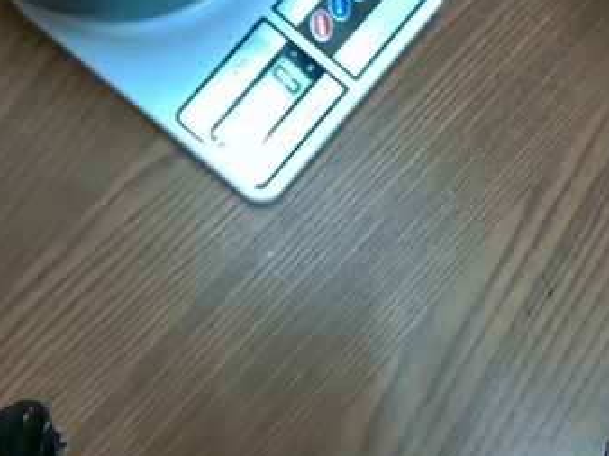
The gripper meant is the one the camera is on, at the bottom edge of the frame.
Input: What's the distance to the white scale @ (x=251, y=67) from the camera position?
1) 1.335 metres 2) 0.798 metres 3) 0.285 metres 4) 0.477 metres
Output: 3
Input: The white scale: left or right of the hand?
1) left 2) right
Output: 1
